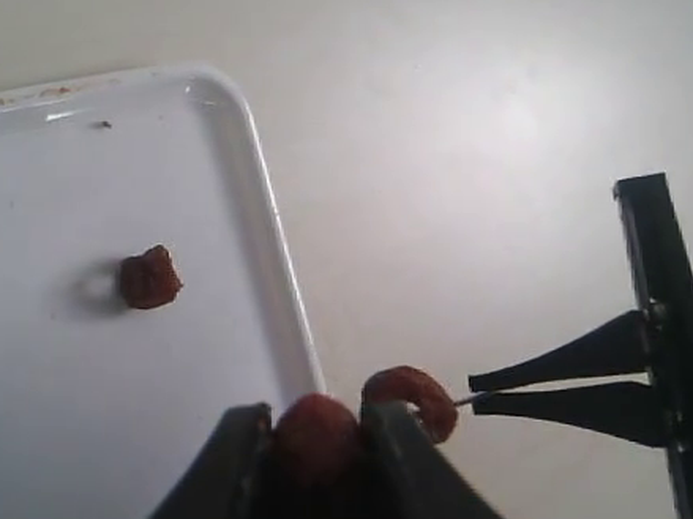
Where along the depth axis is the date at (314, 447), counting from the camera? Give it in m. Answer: 0.106 m
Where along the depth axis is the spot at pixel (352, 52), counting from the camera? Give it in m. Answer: 0.419 m
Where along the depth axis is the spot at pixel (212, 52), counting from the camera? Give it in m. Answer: 0.359 m
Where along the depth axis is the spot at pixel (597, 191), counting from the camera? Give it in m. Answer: 0.579 m
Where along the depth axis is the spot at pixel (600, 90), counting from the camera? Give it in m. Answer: 0.587 m
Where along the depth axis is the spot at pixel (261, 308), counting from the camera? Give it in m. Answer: 0.370 m
